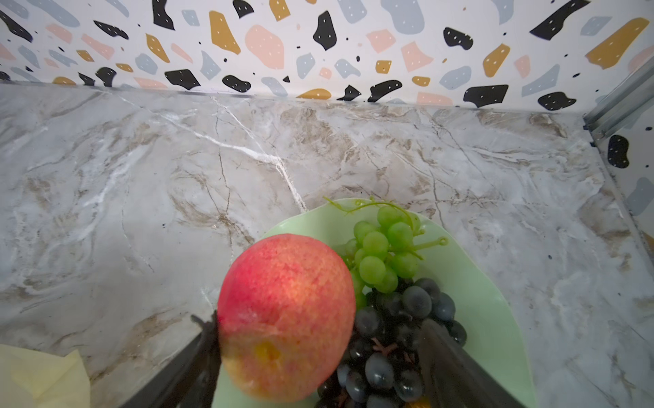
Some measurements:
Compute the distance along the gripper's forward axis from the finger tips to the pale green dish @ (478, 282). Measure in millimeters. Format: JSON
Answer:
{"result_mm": 71}
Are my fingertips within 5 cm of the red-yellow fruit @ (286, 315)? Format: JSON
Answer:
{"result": true}
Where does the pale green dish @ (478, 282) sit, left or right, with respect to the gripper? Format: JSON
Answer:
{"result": "right"}
